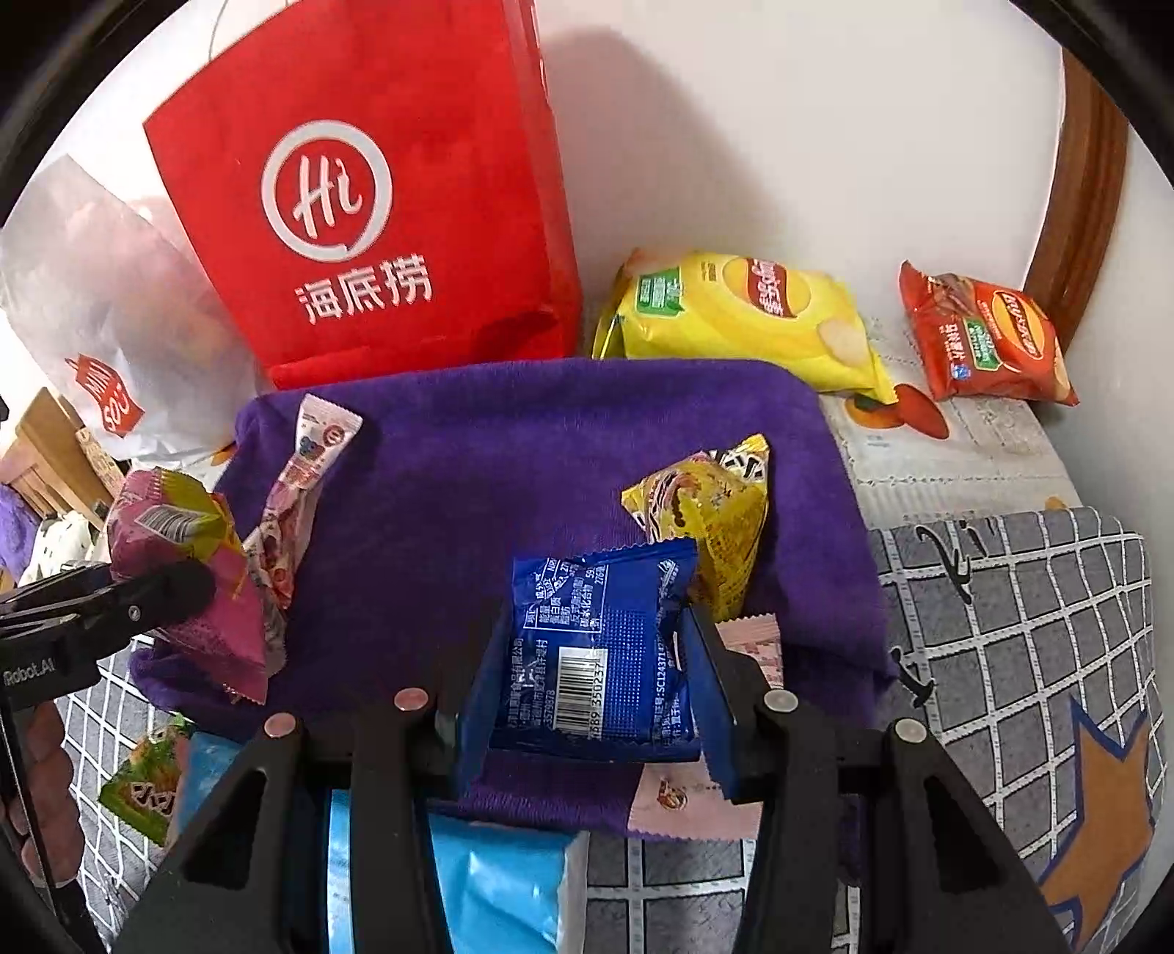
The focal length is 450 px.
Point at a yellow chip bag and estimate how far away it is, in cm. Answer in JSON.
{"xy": [695, 306], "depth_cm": 24.3}
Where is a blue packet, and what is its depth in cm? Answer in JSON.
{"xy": [596, 684], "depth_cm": 10.1}
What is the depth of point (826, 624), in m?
0.136
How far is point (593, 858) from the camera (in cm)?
12.7
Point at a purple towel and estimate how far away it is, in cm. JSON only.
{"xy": [467, 472], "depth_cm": 23.4}
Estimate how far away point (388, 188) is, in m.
0.163
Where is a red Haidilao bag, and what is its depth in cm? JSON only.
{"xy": [360, 170], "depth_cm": 15.3}
